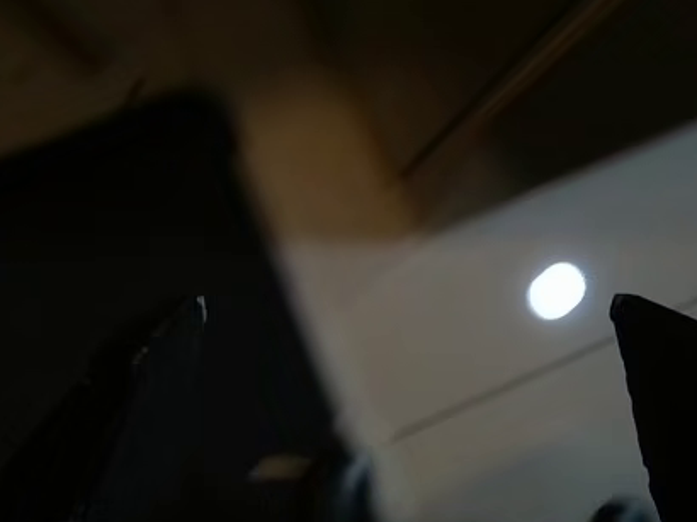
how far away is the spot at (192, 329) from the camera in this shot
About 0.108 m.
Work out how far the spot at (391, 459) is from the camera's viewpoint.
The camera is 0.678 m from the spot at (391, 459).
From the camera, how far is the spot at (437, 448)?
0.684 m.
Give an estimate of the distance between the spot at (560, 286) and the spot at (391, 459).
They're about 0.248 m apart.
What is the distance between the spot at (425, 286) and the spot at (413, 291), measured point to point?
I'd say 0.013 m.
What's the distance between the spot at (192, 329) and the spot at (437, 448)?
It comes to 0.612 m.
